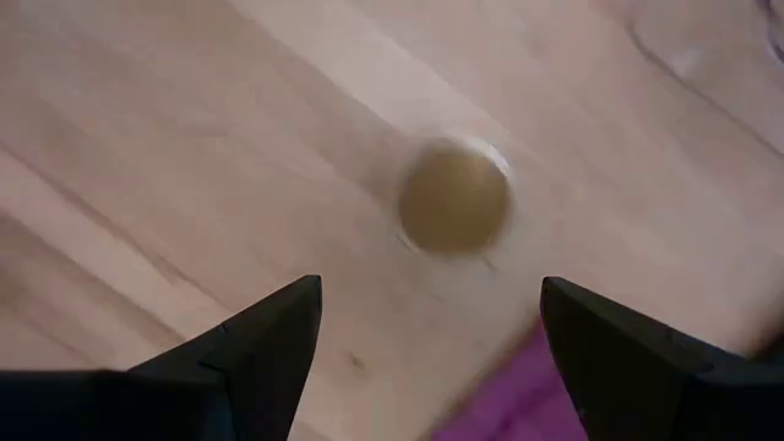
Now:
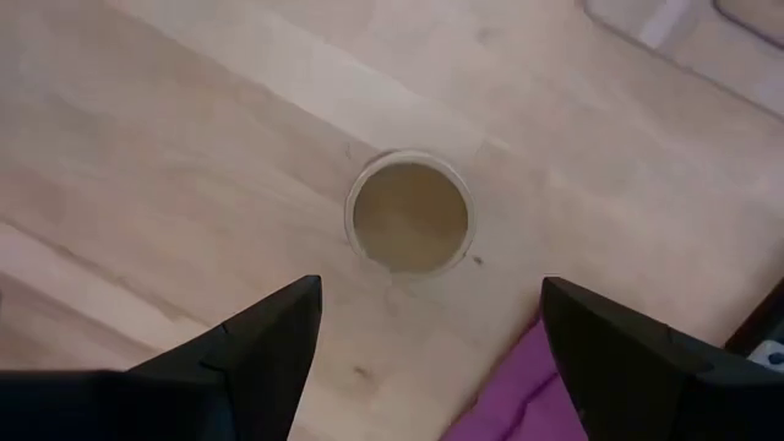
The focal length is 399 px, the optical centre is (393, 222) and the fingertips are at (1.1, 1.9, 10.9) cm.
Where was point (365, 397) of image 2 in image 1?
[358, 388]
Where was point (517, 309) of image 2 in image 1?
[518, 317]
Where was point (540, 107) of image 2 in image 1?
[572, 120]
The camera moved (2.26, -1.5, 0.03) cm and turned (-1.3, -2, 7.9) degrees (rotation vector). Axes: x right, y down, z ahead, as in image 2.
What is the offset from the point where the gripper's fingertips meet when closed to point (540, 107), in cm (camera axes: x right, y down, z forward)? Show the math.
In image 1: (572, 120)
Lens distortion: small
Without the rotation = (572, 120) rotated by (1.3, 2, -7.9) degrees = (573, 83)
Parallax in x = 573 − 540 = 33 px
Pixels from centre = 573 − 393 = 180 px
Depth = (focal length × move right − pixels from centre × move ahead) ÷ parallax = (399 × 2.26 − 180 × 0.03) ÷ 33 = (901.74 − 5.4) ÷ 33 = 896.34 ÷ 33 = 27.2 cm
Right of the camera = (x − centre x) × depth ÷ focal length = (540 − 393) × 27.2 ÷ 399 = 10.0 cm
Down from the camera = (y − centre y) × depth ÷ focal length = (107 − 222) × 27.2 ÷ 399 = -7.8 cm
Offset = (right, down, depth) − fingertips = (10.0, -7.8, 27.2) − (1.1, 1.9, 10.9) = (8.9, -9.7, 16.3) cm
Between the fingers? no
